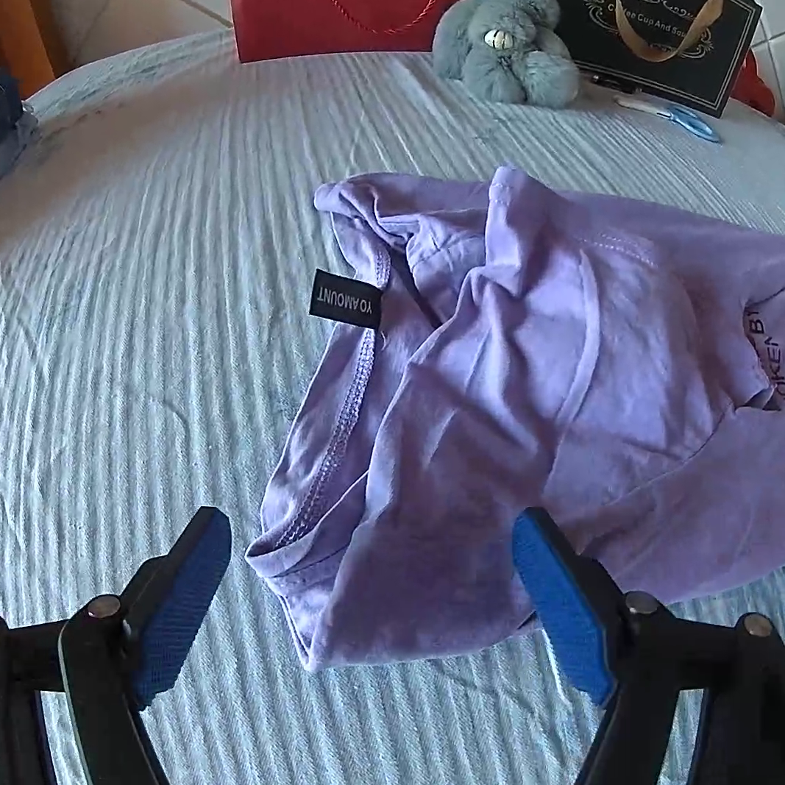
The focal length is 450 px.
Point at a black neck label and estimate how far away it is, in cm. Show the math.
Location: (347, 296)
Edge pixels: (312, 291), (380, 309)
Size in pixels = sqrt((380 - 312)^2 + (309 - 291)^2) = 70 px
Real size: about 2.6 cm
Distance = focal length * real size / size in pixels = 450 * 2.6 / 70 = 16.7 cm
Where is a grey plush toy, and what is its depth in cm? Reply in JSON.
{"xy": [504, 42], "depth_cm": 25.7}
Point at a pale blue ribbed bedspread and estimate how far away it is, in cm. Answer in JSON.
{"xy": [81, 410], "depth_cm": 16.6}
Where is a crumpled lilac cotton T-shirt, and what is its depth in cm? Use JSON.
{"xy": [581, 395], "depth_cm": 14.2}
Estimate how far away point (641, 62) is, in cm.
31.2
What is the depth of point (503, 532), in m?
0.13
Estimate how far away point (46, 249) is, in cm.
21.9
